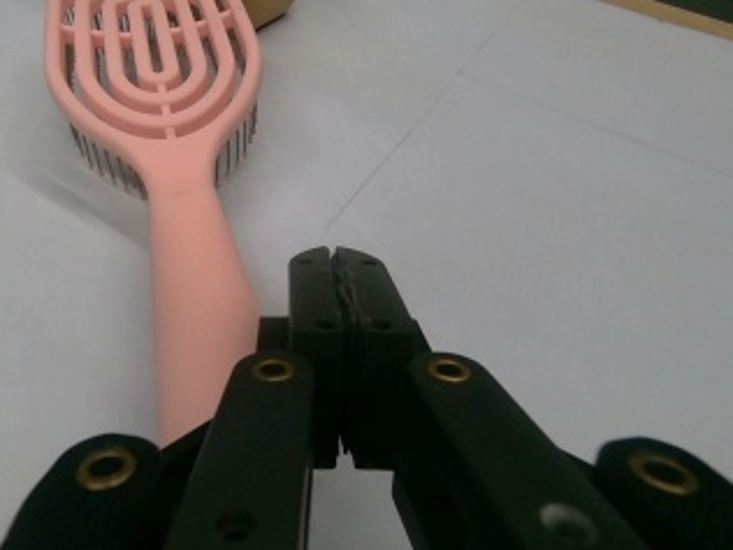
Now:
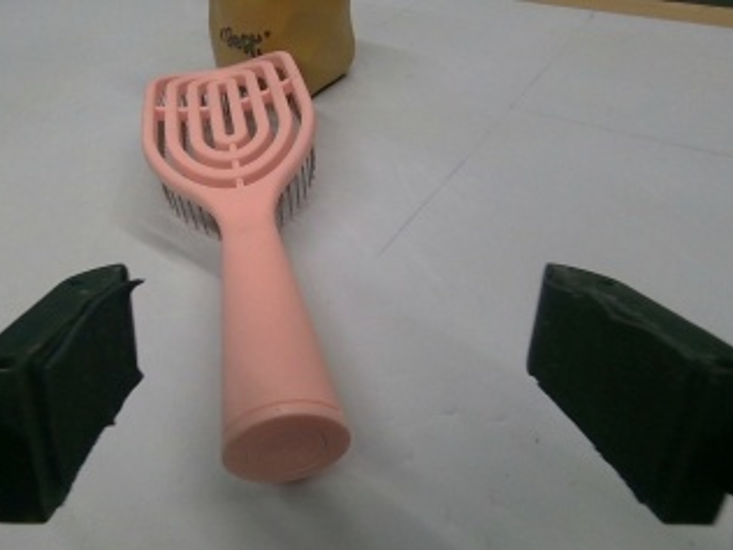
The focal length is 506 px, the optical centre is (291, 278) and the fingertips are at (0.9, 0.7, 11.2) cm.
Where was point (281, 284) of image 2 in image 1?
[228, 266]
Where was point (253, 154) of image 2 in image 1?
[188, 99]
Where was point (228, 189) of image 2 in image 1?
[156, 140]
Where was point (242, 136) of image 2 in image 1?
[173, 75]
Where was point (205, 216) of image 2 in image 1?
[125, 170]
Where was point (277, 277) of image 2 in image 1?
[218, 253]
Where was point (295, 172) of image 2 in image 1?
[237, 127]
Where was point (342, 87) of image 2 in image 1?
[282, 28]
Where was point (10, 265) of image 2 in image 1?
out of view
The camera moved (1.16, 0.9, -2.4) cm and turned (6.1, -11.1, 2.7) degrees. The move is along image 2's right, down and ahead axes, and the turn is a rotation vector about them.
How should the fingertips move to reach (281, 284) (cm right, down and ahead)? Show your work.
Match in image 1: (228, 266)
Lens distortion: small
With the camera's turn undone = (228, 266) rotated by (-6.1, 11.1, -2.7) degrees = (327, 321)
Shift in x = 327 − 281 = 46 px
Pixels from centre = 327 − 291 = 36 px
Depth = (focal length × move right − pixels from centre × move ahead) ÷ shift = (506 × 1.16 − 36 × (-2.4)) ÷ 46 = (586.96 − (-86.4)) ÷ 46 = 673.36 ÷ 46 = 14.6 cm
Right of the camera = (x − centre x) × depth ÷ focal length = (281 − 291) × 14.6 ÷ 506 = -0.3 cm
Down from the camera = (y − centre y) × depth ÷ focal length = (284 − 278) × 14.6 ÷ 506 = 0.2 cm
Offset = (right, down, depth) − fingertips = (-0.3, 0.2, 14.6) − (0.9, 0.7, 11.2) = (-1.2, -0.5, 3.4) cm
Between the fingers? no
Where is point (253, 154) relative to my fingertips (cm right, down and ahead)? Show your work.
Match in image 1: (188, 99)
Lens distortion: small
With the camera's turn undone = (188, 99) rotated by (-6.1, 11.1, -2.7) degrees = (282, 163)
Shift in x = 282 − 253 = 29 px
Pixels from centre = 282 − 291 = -9 px
Depth = (focal length × move right − pixels from centre × move ahead) ÷ shift = (506 × 1.16 − (-9) × (-2.4)) ÷ 29 = (586.96 − 21.6) ÷ 29 = 565.36 ÷ 29 = 19.5 cm
Right of the camera = (x − centre x) × depth ÷ focal length = (253 − 291) × 19.5 ÷ 506 = -1.5 cm
Down from the camera = (y − centre y) × depth ÷ focal length = (154 − 278) × 19.5 ÷ 506 = -4.8 cm
Offset = (right, down, depth) − fingertips = (-1.5, -4.8, 19.5) − (0.9, 0.7, 11.2) = (-2.4, -5.5, 8.3) cm
Between the fingers? no
